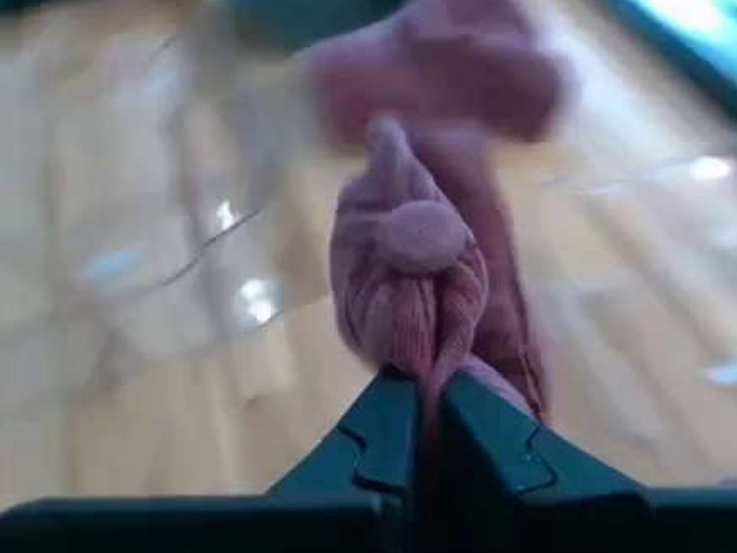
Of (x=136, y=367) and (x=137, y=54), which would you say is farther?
(x=137, y=54)

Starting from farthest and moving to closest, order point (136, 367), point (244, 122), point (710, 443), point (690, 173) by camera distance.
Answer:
point (244, 122) > point (690, 173) > point (136, 367) > point (710, 443)

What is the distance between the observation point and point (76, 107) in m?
0.478

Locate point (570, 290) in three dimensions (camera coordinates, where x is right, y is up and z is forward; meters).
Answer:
(0.128, -0.009, 0.345)

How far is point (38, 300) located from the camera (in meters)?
0.371

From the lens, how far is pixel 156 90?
1.580 feet

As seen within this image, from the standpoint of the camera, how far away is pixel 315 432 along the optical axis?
30.7 cm

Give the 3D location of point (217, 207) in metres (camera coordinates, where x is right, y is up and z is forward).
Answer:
(-0.110, 0.051, 0.403)

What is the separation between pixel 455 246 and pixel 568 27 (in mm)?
467

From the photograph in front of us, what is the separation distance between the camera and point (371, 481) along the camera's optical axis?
0.197 feet

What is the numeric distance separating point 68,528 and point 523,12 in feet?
1.474

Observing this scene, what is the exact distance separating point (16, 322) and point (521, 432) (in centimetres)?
38.5

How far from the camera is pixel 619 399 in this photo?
0.999 feet

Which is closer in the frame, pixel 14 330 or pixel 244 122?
pixel 14 330

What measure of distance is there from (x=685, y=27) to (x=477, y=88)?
217 millimetres

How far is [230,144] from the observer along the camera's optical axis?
1.436 ft

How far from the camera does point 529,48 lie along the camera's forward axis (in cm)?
39.2

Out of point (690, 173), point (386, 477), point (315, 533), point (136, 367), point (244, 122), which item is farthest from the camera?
point (244, 122)

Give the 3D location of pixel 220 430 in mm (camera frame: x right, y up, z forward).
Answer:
(-84, -88, 312)

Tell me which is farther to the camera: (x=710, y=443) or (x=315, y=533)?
(x=710, y=443)

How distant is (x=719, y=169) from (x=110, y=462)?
44.3 cm

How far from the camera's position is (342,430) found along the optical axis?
0.073 m

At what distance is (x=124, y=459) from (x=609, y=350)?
0.286 m
